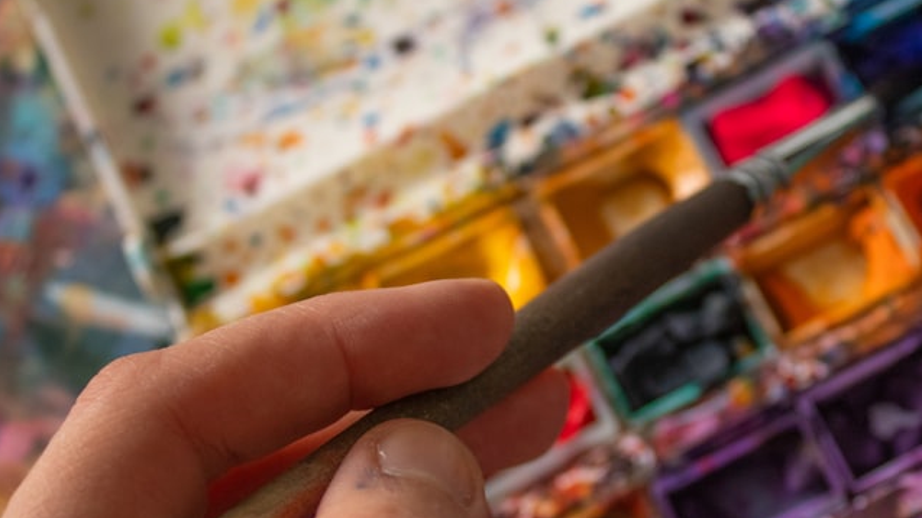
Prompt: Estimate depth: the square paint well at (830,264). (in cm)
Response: 25.9

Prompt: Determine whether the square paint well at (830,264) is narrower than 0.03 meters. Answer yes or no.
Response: yes

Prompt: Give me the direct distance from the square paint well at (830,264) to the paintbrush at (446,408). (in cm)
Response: 9.8

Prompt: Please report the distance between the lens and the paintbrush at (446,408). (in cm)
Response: 18.1

